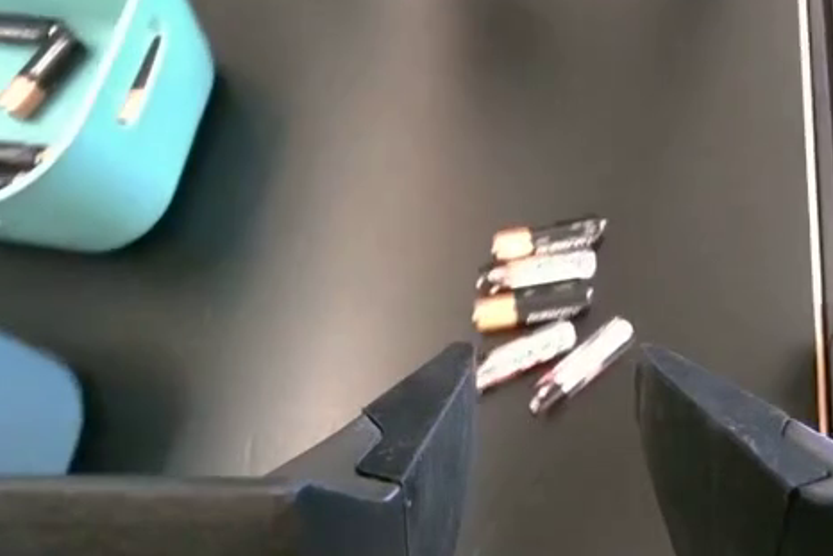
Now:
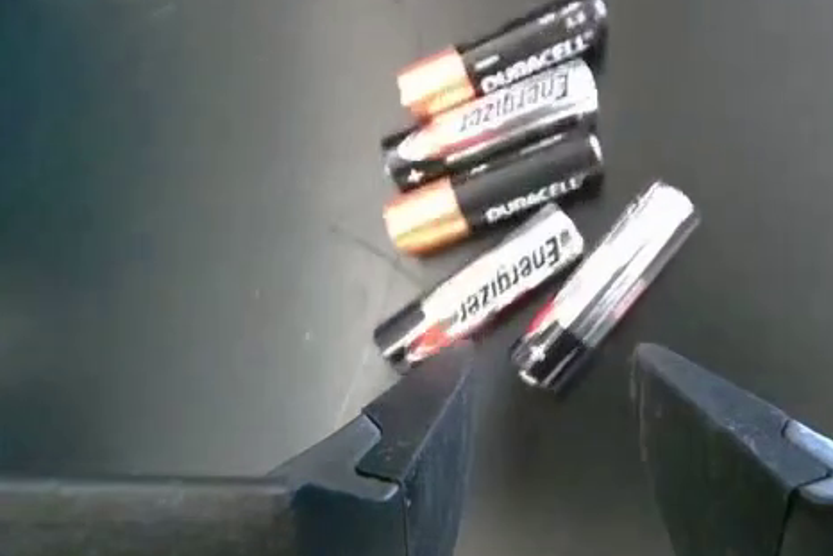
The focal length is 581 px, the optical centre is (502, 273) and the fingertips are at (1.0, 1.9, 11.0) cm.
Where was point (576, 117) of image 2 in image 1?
[581, 278]
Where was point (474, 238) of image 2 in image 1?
[518, 329]
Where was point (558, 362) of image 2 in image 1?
[551, 397]
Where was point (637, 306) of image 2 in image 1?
[597, 379]
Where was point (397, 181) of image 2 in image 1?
[484, 290]
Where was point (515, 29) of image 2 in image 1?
[560, 226]
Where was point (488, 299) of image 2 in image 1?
[521, 361]
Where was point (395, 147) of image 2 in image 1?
[486, 273]
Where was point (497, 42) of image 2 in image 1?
[550, 230]
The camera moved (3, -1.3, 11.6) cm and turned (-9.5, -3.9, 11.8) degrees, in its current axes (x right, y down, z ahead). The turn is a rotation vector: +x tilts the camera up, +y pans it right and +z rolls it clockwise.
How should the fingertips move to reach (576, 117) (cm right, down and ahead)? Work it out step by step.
In image 1: (581, 278)
Lens distortion: small
Without the rotation = (581, 278) rotated by (9.5, 3.9, -11.8) degrees = (612, 160)
Disparity in y = 160 - 117 = 43 px
Pixels from centre = 160 - 273 = -113 px
Depth = (focal length * move down - pixels from centre * move ahead) / disparity = (581 * (-1.3) - (-113) * 11.6) / 43 = (-755.3 - (-1310.8)) / 43 = 555.5 / 43 = 12.9 cm
Right of the camera = (x - centre x) * depth / focal length = (576 - 502) * 12.9 / 581 = 1.6 cm
Down from the camera = (y - centre y) * depth / focal length = (117 - 273) * 12.9 / 581 = -3.5 cm
From the fingertips = (right, down, depth) - fingertips = (1.6, -3.5, 12.9) - (1.0, 1.9, 11.0) = (0.6, -5.4, 1.9) cm
Between the fingers? no
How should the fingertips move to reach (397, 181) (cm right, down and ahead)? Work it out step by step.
In image 1: (484, 290)
Lens distortion: small
Without the rotation = (484, 290) rotated by (9.5, 3.9, -11.8) degrees = (517, 193)
Disparity in x = 517 - 397 = 120 px
Pixels from centre = 517 - 502 = 15 px
Depth = (focal length * move right - pixels from centre * move ahead) / disparity = (581 * 3 - 15 * 11.6) / 120 = (1743 - 174) / 120 = 1569 / 120 = 13.1 cm
Right of the camera = (x - centre x) * depth / focal length = (397 - 502) * 13.1 / 581 = -2.4 cm
Down from the camera = (y - centre y) * depth / focal length = (181 - 273) * 13.1 / 581 = -2.1 cm
From the fingertips = (right, down, depth) - fingertips = (-2.4, -2.1, 13.1) - (1.0, 1.9, 11.0) = (-3.4, -4.0, 2.1) cm
Between the fingers? no
